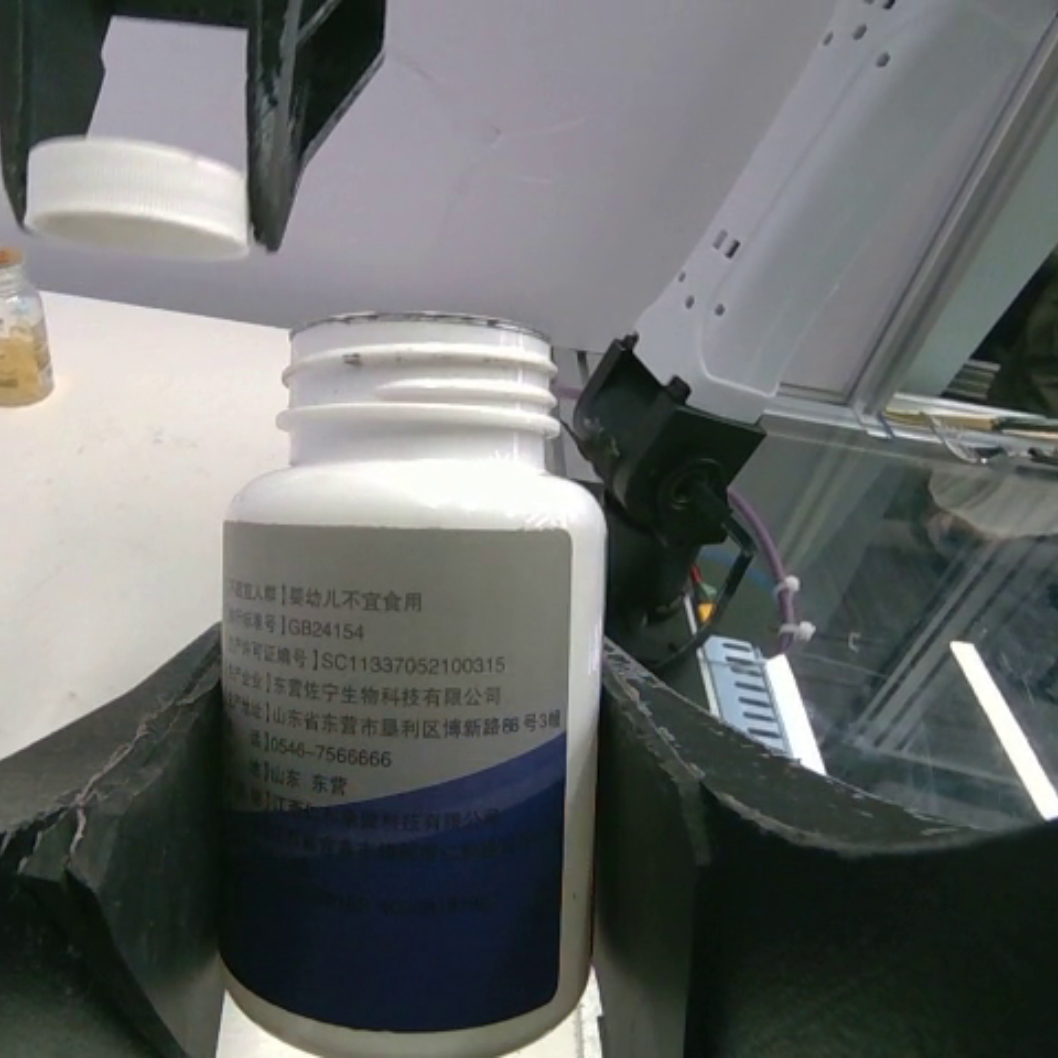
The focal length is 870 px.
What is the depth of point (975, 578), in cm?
59.0
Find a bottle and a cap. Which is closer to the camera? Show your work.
Bottle: at (417, 574), depth ≈ 9.4 cm
Cap: at (98, 192), depth ≈ 13.9 cm
Compare the depths: 9.4 < 13.9
Closer: bottle
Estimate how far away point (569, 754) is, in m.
0.103
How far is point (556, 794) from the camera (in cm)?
10.1
